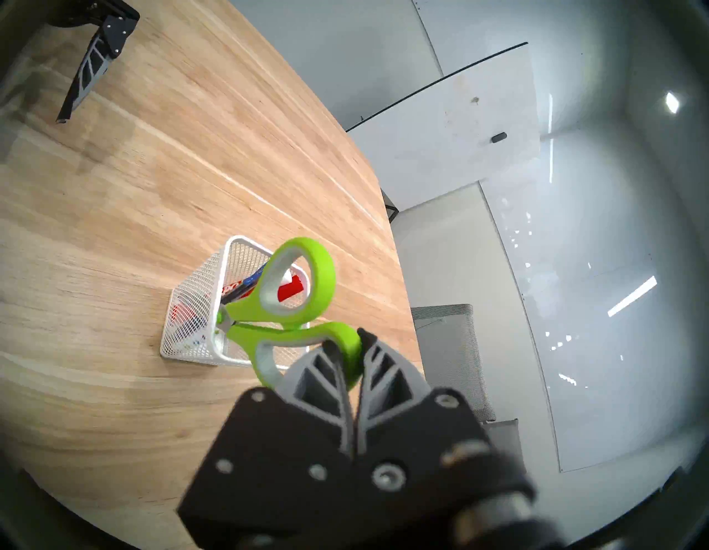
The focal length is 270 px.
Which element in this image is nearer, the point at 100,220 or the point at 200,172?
the point at 100,220

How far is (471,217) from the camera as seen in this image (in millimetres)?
2641

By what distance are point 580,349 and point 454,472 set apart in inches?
102.44

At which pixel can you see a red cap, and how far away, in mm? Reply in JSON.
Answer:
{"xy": [291, 289], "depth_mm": 252}

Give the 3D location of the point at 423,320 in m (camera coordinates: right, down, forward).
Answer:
(0.297, 0.216, 1.099)

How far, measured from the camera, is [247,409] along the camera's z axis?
69 millimetres

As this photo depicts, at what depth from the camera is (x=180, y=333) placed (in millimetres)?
204

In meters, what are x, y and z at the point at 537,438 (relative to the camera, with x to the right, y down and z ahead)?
(1.467, 1.337, 1.808)

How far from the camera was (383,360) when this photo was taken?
0.095m

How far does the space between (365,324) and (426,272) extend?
2252mm

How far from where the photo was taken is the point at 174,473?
0.193 m

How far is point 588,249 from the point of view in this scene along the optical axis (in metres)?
2.001

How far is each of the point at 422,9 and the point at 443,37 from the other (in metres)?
0.258

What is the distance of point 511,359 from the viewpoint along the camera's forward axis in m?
2.105

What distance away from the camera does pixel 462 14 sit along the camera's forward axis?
4.670ft

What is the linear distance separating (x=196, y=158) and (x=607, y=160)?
324.0 cm

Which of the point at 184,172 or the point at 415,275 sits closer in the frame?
the point at 184,172

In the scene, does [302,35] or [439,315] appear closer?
[439,315]
